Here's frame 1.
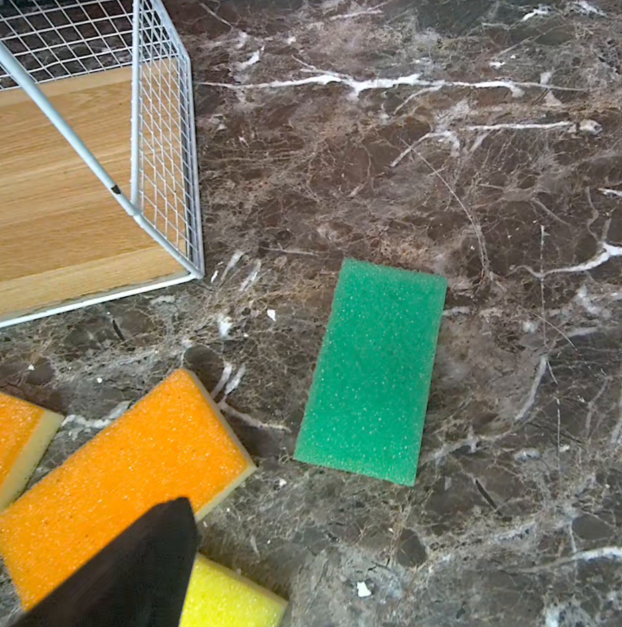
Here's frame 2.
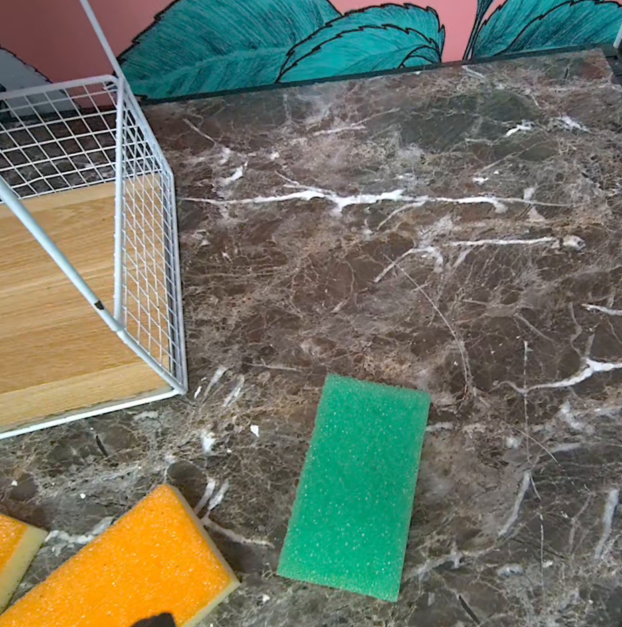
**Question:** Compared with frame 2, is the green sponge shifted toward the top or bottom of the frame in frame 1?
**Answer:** top

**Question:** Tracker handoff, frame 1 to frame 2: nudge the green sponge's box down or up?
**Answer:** down

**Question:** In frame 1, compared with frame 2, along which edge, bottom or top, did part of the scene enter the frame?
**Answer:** bottom

